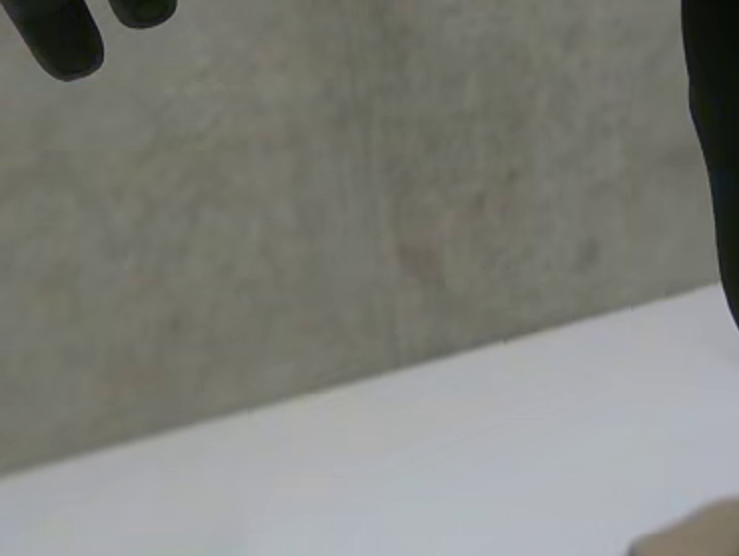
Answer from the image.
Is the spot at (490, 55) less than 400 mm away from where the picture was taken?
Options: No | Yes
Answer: No
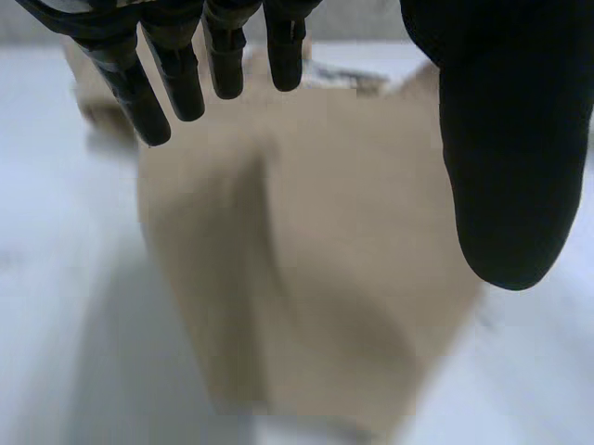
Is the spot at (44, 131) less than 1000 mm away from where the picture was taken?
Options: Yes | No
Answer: Yes
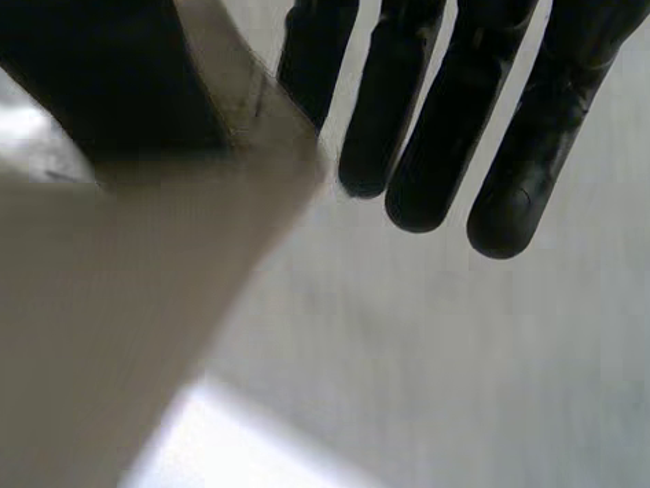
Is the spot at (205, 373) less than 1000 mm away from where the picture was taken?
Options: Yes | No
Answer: Yes
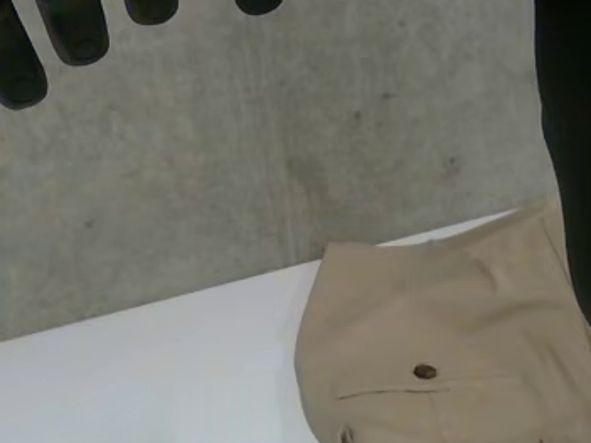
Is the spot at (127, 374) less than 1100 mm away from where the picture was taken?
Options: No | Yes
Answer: Yes
